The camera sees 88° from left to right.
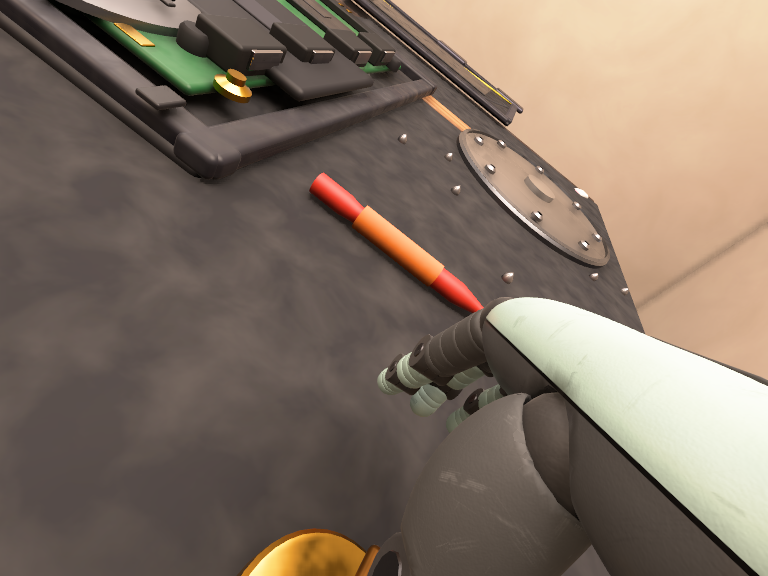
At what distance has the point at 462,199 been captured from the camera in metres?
0.583

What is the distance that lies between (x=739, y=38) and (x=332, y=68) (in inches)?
67.44

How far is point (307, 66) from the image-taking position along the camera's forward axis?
45.7cm

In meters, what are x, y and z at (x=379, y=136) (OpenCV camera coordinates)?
(-0.006, -0.216, 0.565)

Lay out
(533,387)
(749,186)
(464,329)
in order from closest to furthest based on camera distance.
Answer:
(533,387)
(464,329)
(749,186)

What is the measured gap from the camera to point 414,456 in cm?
24.3

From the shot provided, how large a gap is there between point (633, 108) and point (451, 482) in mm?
1973

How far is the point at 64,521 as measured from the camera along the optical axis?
14.2cm

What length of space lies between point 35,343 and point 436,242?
35.4cm

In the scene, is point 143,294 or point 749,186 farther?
point 749,186

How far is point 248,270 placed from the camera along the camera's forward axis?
0.267 m

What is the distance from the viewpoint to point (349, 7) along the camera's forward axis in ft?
3.691

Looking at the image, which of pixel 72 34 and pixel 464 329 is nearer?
pixel 464 329

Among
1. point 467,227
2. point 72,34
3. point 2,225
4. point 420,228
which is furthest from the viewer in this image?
point 467,227

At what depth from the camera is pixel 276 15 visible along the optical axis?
1.699 ft

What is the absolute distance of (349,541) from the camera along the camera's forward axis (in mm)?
166

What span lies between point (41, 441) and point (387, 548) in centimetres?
14.7

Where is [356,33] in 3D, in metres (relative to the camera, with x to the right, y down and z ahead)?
(-0.054, -0.495, 0.772)

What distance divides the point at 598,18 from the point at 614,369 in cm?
193.0

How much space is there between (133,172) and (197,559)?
23.6 cm

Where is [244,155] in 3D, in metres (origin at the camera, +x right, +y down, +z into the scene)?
(-0.112, -0.106, 0.318)

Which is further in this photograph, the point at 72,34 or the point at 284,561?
the point at 72,34

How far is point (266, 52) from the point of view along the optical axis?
14.87 inches
